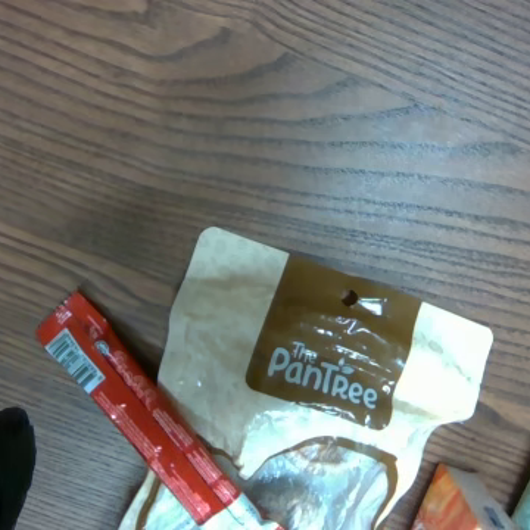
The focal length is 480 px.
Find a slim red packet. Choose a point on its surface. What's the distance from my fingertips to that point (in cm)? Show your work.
Where the fingertips would meet: at (273, 435), depth: about 9.5 cm
Slim red packet: at (78, 339), depth: about 23.2 cm
Forward = object depth - fingertip depth = 23.2 - 9.5 = 13.7 cm
Right of the fingertips: about -9.6 cm
Down from the fingertips: about 0.2 cm
Straight-line distance = sqrt(forward^2 + right^2 + down^2) = sqrt(13.7^2 + (-9.6)^2 + 0.2^2) = 16.7 cm
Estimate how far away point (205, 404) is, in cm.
22.7
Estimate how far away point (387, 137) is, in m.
0.23
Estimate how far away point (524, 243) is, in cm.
23.6
